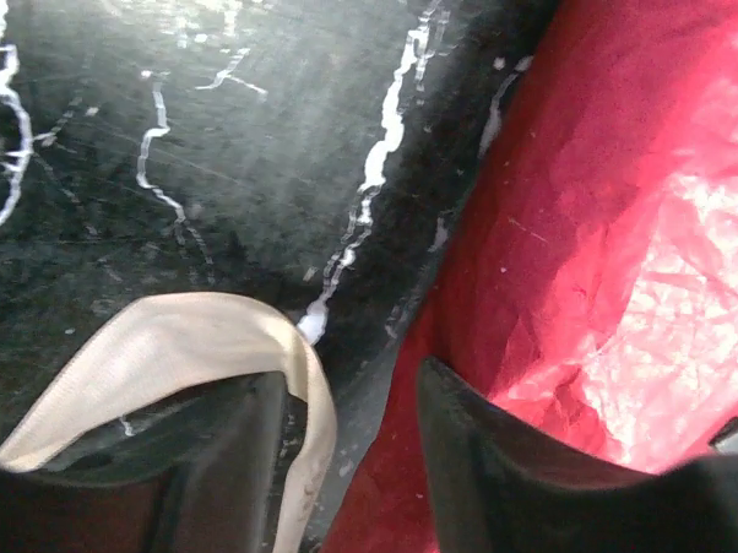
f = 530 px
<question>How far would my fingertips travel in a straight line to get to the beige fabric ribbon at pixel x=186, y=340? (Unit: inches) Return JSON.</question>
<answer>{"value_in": 1.8}</answer>
